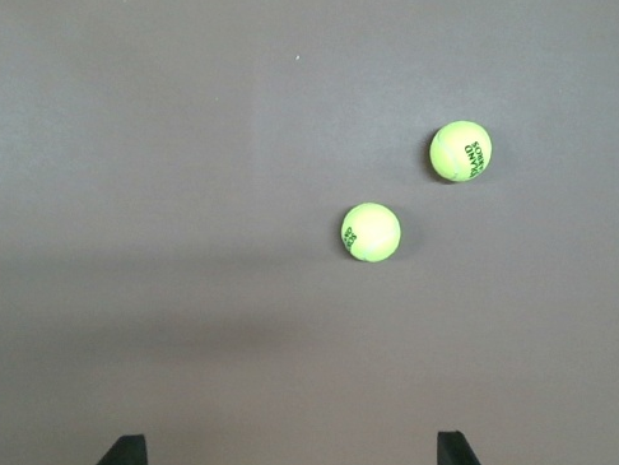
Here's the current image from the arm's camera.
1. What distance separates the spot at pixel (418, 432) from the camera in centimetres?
63.7
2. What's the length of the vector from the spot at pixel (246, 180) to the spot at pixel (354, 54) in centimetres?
19.7
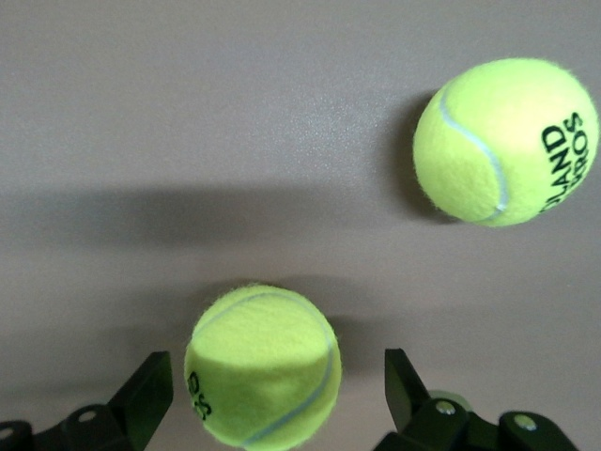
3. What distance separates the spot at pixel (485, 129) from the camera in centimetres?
12.8
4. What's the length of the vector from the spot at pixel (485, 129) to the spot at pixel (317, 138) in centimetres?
7.8
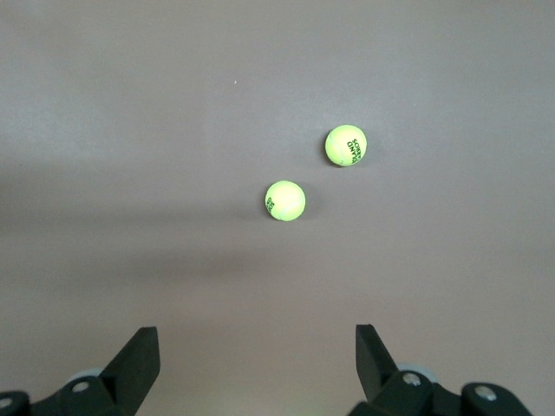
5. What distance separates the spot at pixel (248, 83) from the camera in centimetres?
58.0
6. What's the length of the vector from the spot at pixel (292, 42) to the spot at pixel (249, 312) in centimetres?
49.4
